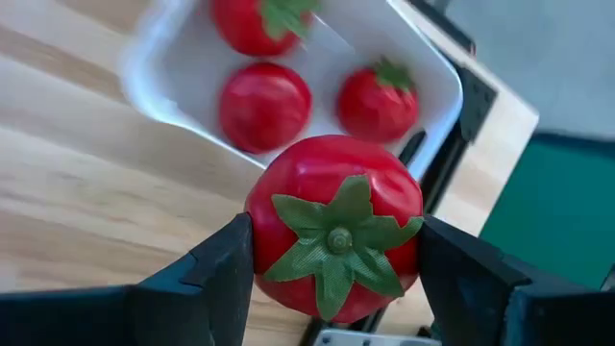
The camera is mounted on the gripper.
From where this photo was taken, how far away is the red fruit at (334, 231)?
[A] 9.1 centimeters
[B] 18.4 centimeters
-> A
How far does pixel (161, 134) lie from the point of view of this shot?
[A] 24.1 centimeters
[B] 14.6 centimeters
[C] 39.8 centimeters
[D] 8.9 centimeters
-> A
What depth would a depth sensor at the camera report for pixel (143, 99)?
[A] 12.3 centimeters
[B] 23.1 centimeters
-> B
What's the camera depth reading for pixel (520, 65)?
[A] 68.8 centimeters
[B] 159.5 centimeters
[C] 104.7 centimeters
[D] 242.8 centimeters
-> B
